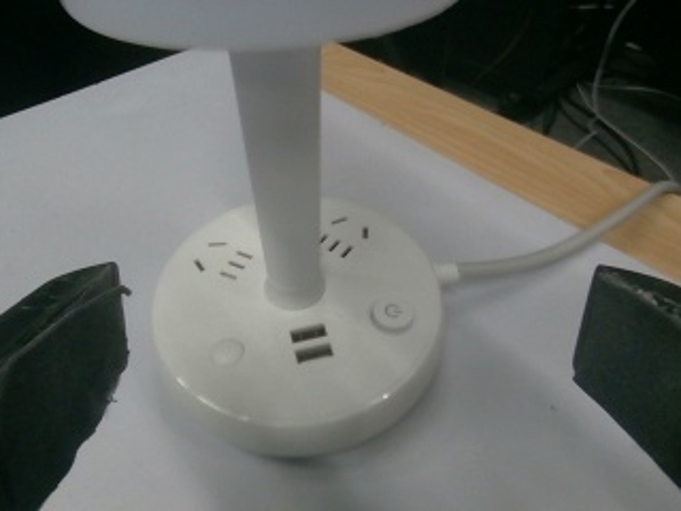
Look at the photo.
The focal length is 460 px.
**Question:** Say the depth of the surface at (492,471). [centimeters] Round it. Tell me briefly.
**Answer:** Approximately 17 cm.

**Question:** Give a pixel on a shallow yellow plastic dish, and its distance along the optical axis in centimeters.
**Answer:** I can't find the shallow yellow plastic dish in this picture.

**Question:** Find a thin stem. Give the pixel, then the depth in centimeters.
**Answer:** (281,169), 13 cm

